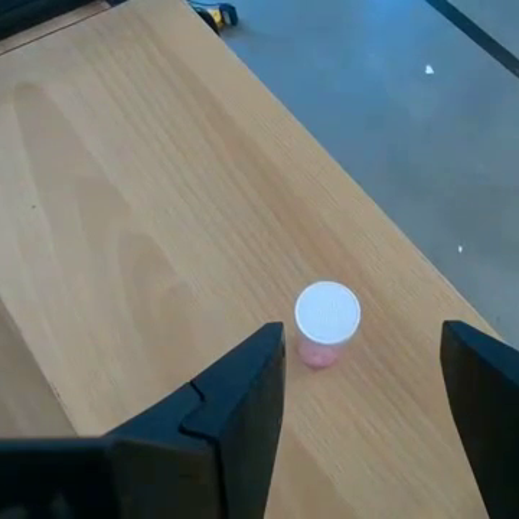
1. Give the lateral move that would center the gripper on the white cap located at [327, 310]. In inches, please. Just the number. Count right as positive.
-0.4
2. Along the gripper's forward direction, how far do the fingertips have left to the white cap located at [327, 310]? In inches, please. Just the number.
2.8
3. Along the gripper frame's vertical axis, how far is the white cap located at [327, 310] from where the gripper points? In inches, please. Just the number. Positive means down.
1.1
